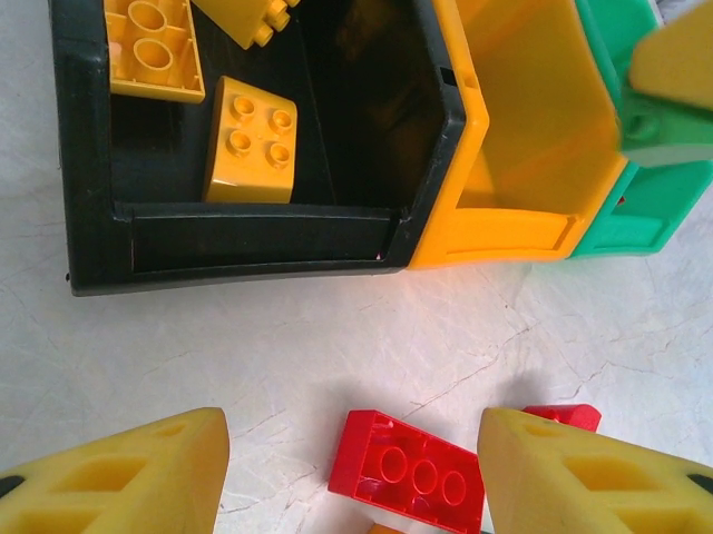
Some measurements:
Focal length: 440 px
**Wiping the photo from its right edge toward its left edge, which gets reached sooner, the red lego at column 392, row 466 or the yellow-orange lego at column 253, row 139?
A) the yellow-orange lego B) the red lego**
B

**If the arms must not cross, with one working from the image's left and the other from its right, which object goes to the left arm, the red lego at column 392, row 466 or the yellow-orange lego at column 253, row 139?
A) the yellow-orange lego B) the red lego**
A

